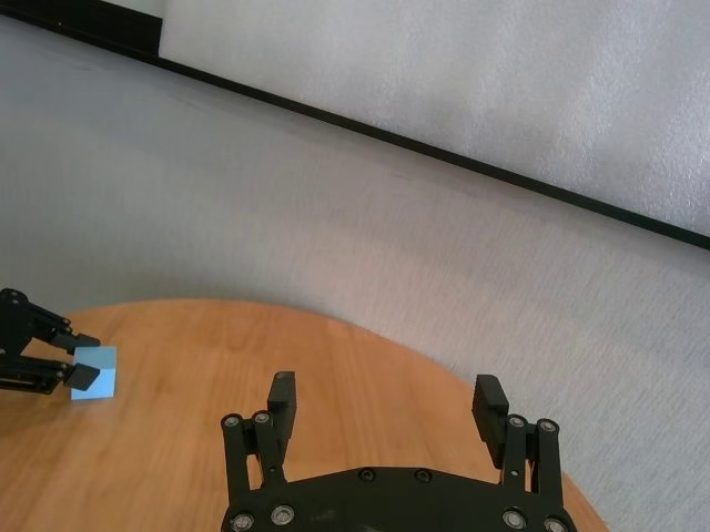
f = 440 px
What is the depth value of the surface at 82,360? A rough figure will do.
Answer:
Around 0.35 meters.
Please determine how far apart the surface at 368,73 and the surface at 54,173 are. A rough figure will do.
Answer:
Around 0.55 meters.
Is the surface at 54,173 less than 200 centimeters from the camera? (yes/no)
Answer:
Yes.
